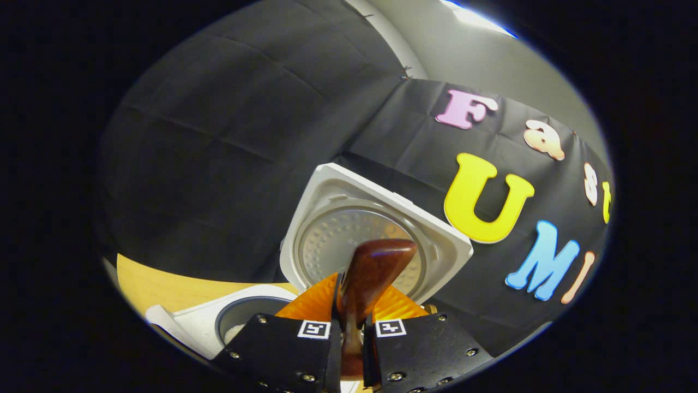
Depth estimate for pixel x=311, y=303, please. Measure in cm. Estimated at 9.0 cm.
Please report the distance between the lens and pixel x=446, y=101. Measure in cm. Estimated at 69.8 cm.
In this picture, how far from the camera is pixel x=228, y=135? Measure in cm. Estimated at 58.0 cm.
